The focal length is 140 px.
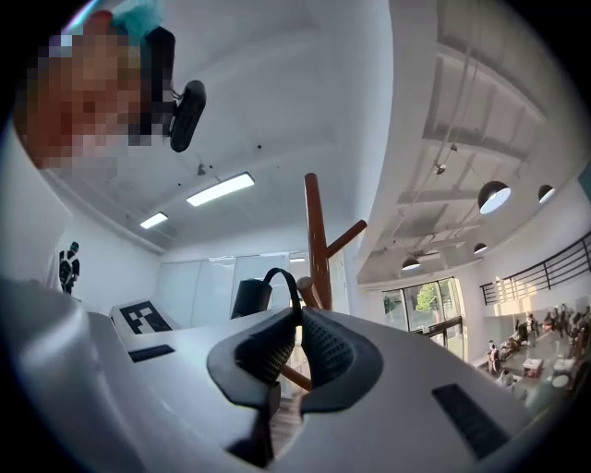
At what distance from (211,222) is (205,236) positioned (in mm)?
432

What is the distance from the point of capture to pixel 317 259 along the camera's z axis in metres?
0.22

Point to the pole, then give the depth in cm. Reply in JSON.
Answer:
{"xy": [316, 232], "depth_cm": 24.0}

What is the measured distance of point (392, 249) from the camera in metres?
4.32

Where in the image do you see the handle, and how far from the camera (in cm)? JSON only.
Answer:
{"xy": [249, 298], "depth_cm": 11.5}

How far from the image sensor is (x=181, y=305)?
101.15 inches

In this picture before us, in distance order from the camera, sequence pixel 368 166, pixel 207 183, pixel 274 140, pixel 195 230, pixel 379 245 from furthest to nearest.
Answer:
pixel 379 245, pixel 195 230, pixel 207 183, pixel 274 140, pixel 368 166

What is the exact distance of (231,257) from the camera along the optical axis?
2863 mm

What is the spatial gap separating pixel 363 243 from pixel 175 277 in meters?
4.44

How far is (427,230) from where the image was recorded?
341.9 cm

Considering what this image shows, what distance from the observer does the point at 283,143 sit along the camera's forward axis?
77.45 inches

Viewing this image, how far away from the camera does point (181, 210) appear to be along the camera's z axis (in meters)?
2.98

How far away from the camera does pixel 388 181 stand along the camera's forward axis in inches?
33.06

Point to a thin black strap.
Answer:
[285,273]

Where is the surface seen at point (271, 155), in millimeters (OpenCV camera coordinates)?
(-449, -1404, 2136)

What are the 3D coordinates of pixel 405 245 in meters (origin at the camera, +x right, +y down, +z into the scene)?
(3.594, 0.221, 4.010)

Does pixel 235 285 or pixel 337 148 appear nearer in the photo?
pixel 337 148

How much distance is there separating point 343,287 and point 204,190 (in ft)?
8.38

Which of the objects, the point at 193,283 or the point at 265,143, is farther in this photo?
the point at 193,283

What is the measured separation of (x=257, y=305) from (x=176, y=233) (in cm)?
530.5
